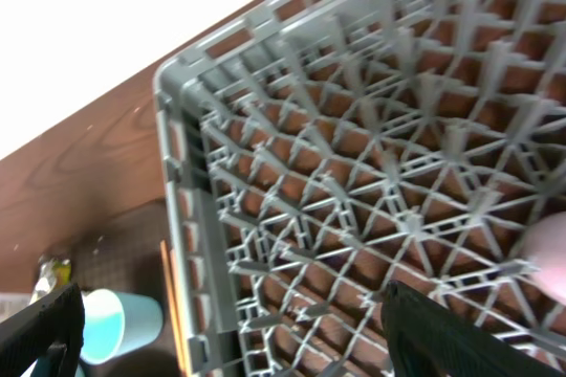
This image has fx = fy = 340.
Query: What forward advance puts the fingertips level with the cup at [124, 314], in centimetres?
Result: 21 cm
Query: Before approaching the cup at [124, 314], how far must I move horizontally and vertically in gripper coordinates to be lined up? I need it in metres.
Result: Left 0.12 m / down 0.21 m
